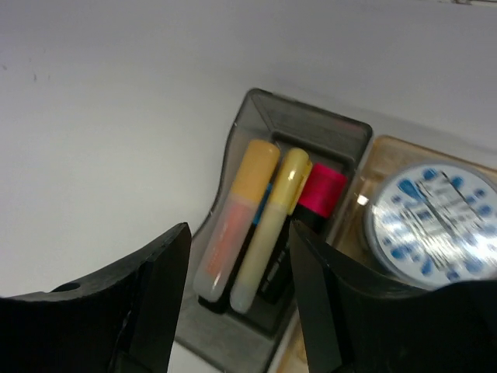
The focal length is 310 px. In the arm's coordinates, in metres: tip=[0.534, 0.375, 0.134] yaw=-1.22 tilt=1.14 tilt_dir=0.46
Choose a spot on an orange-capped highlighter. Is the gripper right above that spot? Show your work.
Orange-capped highlighter: pixel (261, 155)
Going straight down, the gripper lands at: (266, 239)
Error right in the picture ≈ 0.000 m
Error up in the picture ≈ 0.056 m
Picture right, in the arm's axes = (cos(yaw), sin(yaw)) = (cos(-1.22), sin(-1.22)) = (0.344, -0.939)
Picture up, in the arm's axes = (-sin(yaw), cos(yaw)) = (0.939, 0.344)
Move = error right × picture right + error up × picture up = 0.000 × (0.344, -0.939) + 0.056 × (0.939, 0.344) = (0.053, 0.019) m
Target = tip + move = (0.534, 0.375) + (0.053, 0.019) = (0.587, 0.394) m
Length of the move = √(0.053² + 0.019²) = 0.056 m
Lined up (within 0.02 m)? 0.056 ≥ 0.02, so no
